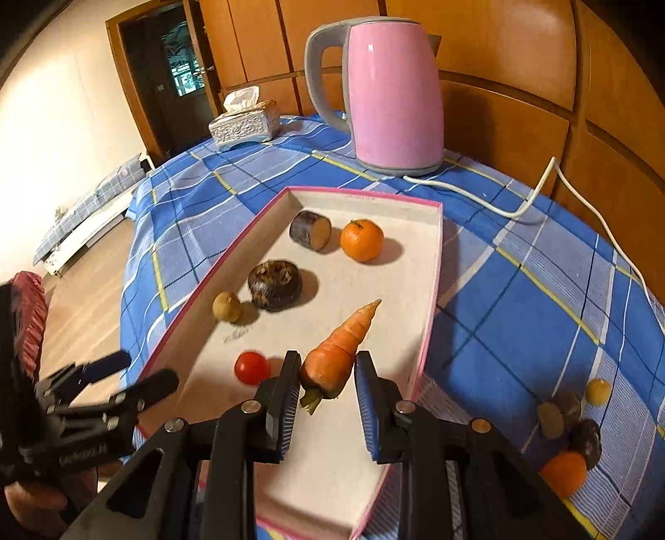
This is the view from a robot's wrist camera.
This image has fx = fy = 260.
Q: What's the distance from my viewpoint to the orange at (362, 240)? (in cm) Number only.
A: 21.3
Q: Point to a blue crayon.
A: blue crayon not found
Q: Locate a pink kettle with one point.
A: (395, 104)
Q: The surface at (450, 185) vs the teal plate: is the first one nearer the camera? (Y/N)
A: no teal plate in this image
